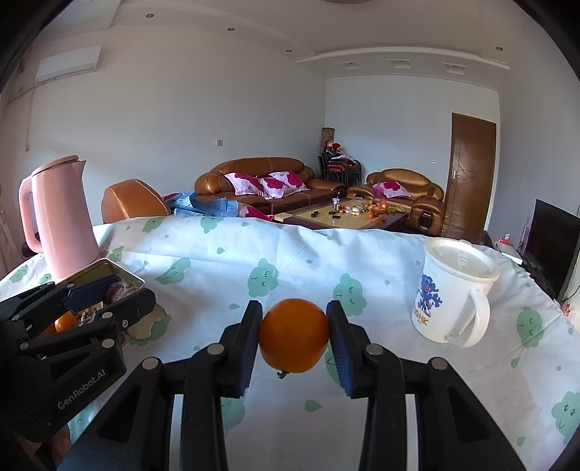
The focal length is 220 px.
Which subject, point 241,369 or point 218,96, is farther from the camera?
point 218,96

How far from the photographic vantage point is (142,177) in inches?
78.03

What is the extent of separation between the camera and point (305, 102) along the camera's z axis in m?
3.554

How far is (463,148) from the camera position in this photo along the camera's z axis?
273.9 cm

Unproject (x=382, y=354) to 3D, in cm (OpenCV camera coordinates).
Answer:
(3.4, 4.0, 7.3)

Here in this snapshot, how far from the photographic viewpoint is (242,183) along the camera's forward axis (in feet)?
7.735

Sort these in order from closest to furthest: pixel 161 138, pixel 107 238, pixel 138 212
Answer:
pixel 107 238, pixel 138 212, pixel 161 138

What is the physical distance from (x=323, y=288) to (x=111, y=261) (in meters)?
0.324

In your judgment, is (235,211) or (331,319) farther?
(235,211)

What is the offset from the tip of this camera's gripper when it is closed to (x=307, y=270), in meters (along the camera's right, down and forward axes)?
(0.020, -0.007, 0.185)

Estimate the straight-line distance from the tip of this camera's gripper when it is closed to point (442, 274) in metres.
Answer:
0.153

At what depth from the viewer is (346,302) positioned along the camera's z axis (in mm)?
276

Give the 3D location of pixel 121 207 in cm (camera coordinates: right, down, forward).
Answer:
(-102.7, -25.1, 102.7)

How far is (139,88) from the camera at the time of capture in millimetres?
1520

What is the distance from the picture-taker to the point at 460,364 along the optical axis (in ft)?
0.535

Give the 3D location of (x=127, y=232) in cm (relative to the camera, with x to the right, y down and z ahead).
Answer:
(-34.7, -3.7, 37.2)

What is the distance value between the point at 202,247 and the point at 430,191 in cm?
366.6

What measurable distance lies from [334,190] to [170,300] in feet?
10.938

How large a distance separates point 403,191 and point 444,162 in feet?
3.933

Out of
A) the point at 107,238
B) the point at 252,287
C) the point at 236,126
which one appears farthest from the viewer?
the point at 236,126

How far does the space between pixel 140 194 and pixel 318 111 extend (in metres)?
3.988

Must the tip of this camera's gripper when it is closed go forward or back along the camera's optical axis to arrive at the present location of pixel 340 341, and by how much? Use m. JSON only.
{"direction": "back", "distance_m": 0.042}

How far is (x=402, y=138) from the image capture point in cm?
335.1

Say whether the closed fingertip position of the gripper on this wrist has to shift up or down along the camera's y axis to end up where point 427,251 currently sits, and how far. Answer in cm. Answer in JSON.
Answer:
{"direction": "up", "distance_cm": 3.4}

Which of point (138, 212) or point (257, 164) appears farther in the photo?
point (257, 164)

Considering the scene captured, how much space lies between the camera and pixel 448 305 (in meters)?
0.179

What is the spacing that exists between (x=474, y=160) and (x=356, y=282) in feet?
13.849
